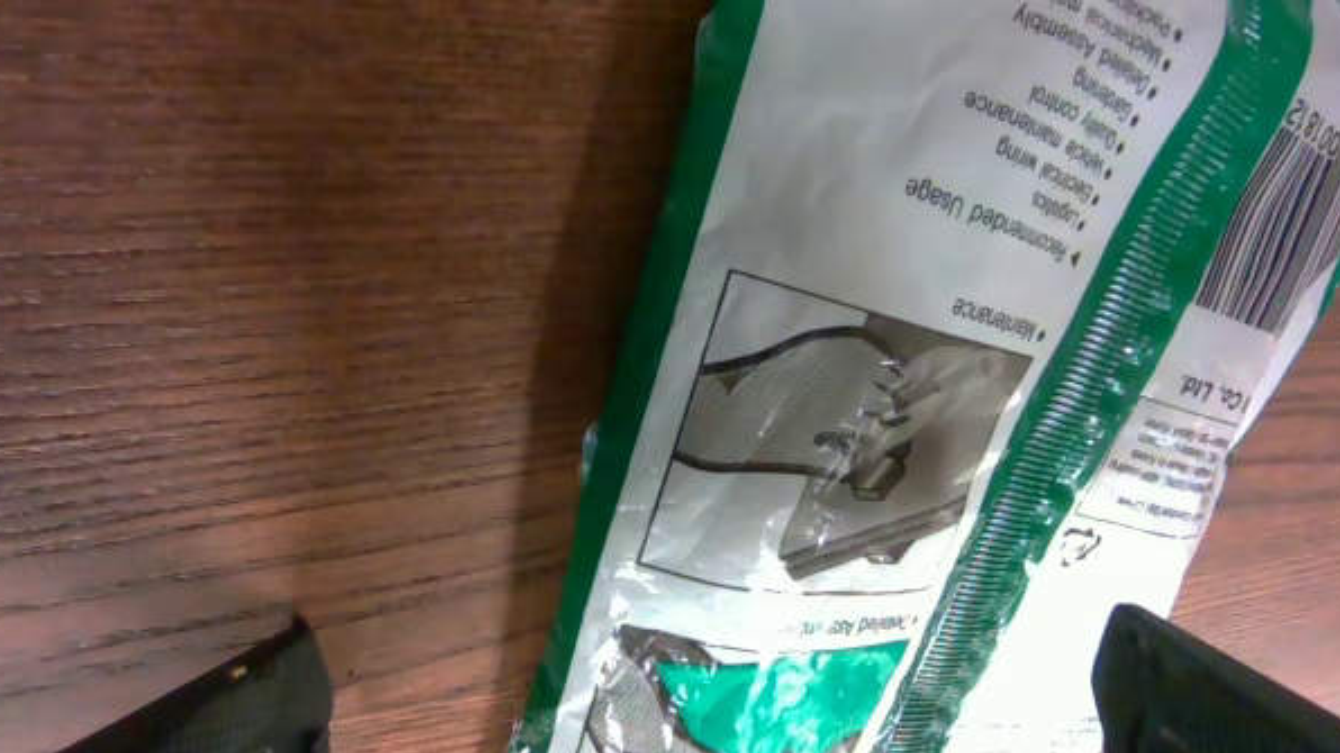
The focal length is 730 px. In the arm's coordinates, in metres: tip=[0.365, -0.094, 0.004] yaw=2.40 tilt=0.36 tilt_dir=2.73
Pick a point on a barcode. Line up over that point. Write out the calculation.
Barcode: pixel (1284, 234)
Going straight down, the gripper lands at: (674, 647)
Gap right in the picture ≈ 0.101 m
Gap up in the picture ≈ 0.052 m
Picture right, in the arm's axes = (cos(yaw), sin(yaw)) = (cos(2.40), sin(2.40)) = (-0.737, 0.675)
Picture up, in the arm's axes = (-sin(yaw), cos(yaw)) = (-0.675, -0.737)
Move = gap right × picture right + gap up × picture up = 0.101 × (-0.737, 0.675) + 0.052 × (-0.675, -0.737) = (-0.110, 0.030) m
Goal = tip + move = (0.365, -0.094) + (-0.110, 0.030) = (0.255, -0.064) m
Distance to move = √((-0.110)² + 0.030²) = 0.114 m
Already lined up (within 0.02 m)? 0.114 ≥ 0.02, so no
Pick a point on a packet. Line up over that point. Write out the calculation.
Packet: pixel (1030, 210)
Going straight down, the gripper lands at: (674, 647)
Gap right in the picture ≈ 0.048 m
Gap up in the picture ≈ 0.057 m
Picture right, in the arm's axes = (cos(yaw), sin(yaw)) = (cos(2.40), sin(2.40)) = (-0.737, 0.675)
Picture up, in the arm's axes = (-sin(yaw), cos(yaw)) = (-0.675, -0.737)
Move = gap right × picture right + gap up × picture up = 0.048 × (-0.737, 0.675) + 0.057 × (-0.675, -0.737) = (-0.074, -0.010) m
Goal = tip + move = (0.365, -0.094) + (-0.074, -0.010) = (0.291, -0.104) m
Distance to move = √((-0.074)² + (-0.010)²) = 0.075 m
Already lined up (within 0.02 m)? 0.075 ≥ 0.02, so no
